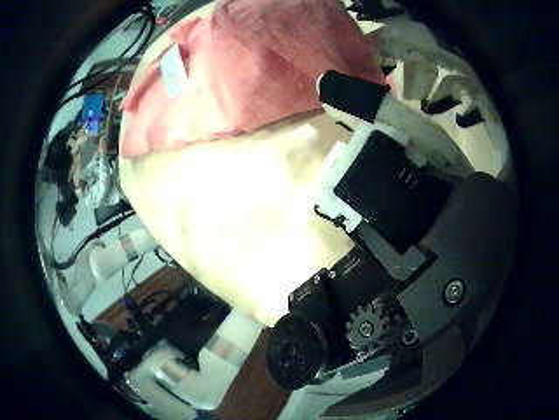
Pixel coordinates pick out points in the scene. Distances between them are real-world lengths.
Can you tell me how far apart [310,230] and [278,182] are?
0.189 ft

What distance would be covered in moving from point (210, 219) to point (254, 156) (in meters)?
0.115

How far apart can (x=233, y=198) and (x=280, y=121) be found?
0.326ft

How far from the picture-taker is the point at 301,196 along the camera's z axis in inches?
4.91

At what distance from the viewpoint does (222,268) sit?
0.702 feet

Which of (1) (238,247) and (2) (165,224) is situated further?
(2) (165,224)

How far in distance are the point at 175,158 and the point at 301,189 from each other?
203 mm

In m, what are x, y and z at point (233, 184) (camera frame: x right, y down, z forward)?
(-0.049, -0.025, 0.148)

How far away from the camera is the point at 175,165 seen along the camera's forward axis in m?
0.179

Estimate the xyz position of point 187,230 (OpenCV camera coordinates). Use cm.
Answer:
(-16.5, 4.4, 21.8)

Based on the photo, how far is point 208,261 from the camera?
22.5 cm

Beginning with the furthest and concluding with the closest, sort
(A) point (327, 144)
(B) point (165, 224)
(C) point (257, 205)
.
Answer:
(B) point (165, 224) > (C) point (257, 205) > (A) point (327, 144)

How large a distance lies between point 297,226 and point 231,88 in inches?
5.75

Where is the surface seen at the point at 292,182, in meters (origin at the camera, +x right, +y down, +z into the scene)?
(0.016, -0.022, 0.124)

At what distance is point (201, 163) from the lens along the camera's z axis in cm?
15.6

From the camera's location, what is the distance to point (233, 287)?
0.741 feet

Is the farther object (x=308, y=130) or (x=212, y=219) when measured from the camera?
(x=212, y=219)

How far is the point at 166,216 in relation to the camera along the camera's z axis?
0.784ft

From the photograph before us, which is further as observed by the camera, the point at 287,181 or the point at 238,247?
the point at 238,247

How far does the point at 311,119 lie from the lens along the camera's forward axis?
0.325 feet

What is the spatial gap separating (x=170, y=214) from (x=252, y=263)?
0.204 meters

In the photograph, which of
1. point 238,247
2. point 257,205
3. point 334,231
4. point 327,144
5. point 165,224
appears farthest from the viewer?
point 165,224

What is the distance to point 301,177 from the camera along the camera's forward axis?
0.119m
